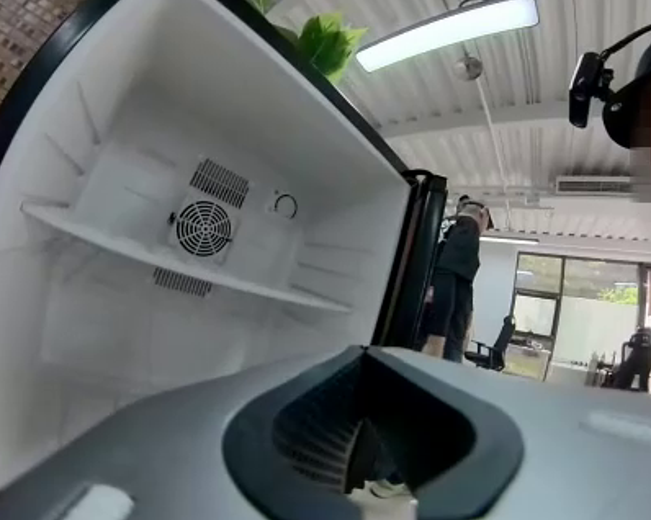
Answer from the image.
the point at 252,138 depth (m) = 0.316
the point at 148,182 depth (m) = 0.289
the point at 502,113 depth (m) = 1.629
the point at 547,182 depth (m) = 2.293
